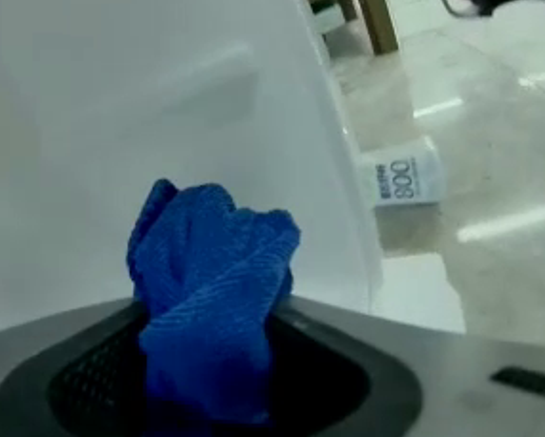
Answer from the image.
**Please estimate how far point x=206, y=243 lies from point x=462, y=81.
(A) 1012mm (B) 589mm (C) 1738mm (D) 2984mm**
B

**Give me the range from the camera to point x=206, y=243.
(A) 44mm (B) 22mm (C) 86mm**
C

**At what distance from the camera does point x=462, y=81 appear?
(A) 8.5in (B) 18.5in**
B

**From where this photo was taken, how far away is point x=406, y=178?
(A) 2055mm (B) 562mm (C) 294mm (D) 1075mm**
C

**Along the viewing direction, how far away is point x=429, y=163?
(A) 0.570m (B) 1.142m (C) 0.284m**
C

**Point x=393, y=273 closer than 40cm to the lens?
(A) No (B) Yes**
B

